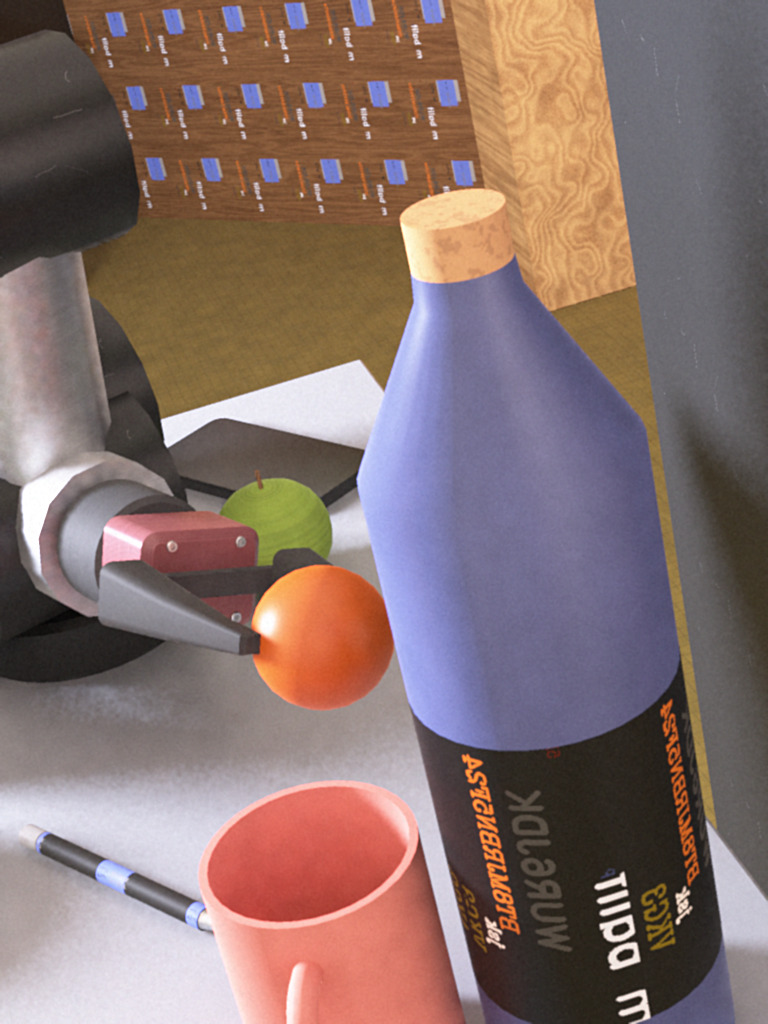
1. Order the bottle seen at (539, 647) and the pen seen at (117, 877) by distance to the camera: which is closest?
the bottle
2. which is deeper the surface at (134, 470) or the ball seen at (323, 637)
the surface at (134, 470)
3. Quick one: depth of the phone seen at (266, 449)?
111.9 cm
